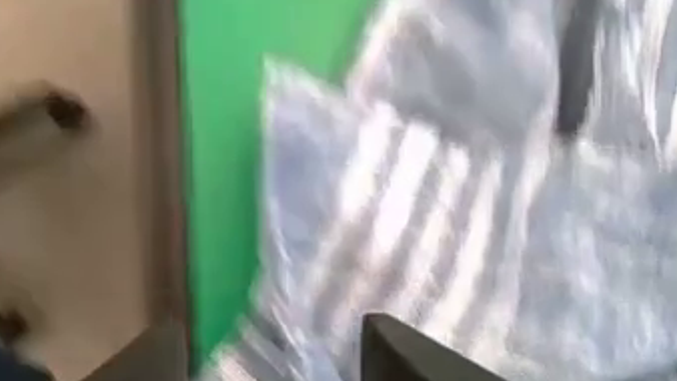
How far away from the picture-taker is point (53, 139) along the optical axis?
1.082m

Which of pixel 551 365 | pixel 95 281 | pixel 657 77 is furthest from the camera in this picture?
pixel 95 281

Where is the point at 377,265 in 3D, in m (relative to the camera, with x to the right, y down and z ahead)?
(0.012, 0.026, 0.228)

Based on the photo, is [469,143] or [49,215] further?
[49,215]

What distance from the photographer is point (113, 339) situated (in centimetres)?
105.2

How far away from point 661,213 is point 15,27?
114.3 cm

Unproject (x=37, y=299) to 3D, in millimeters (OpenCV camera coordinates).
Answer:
(-519, 187, 1040)

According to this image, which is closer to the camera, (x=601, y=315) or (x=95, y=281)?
(x=601, y=315)

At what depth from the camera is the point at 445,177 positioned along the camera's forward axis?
0.784 ft

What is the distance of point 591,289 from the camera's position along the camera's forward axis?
0.212m

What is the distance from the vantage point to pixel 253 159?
10.30 inches

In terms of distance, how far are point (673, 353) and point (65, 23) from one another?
3.711 feet

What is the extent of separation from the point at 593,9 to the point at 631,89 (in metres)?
0.041

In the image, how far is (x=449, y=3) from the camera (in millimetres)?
254

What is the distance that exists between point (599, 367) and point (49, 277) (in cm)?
102.8

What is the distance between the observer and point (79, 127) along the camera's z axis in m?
1.089

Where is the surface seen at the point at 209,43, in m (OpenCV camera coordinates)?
(-0.053, -0.060, 0.265)

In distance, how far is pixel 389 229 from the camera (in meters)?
0.231

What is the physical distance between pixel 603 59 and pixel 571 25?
0.021 meters

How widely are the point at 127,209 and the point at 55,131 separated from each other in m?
0.190

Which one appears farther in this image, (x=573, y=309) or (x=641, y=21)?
(x=641, y=21)

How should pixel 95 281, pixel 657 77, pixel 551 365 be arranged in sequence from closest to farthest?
pixel 551 365 → pixel 657 77 → pixel 95 281

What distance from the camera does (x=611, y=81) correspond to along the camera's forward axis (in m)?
0.261
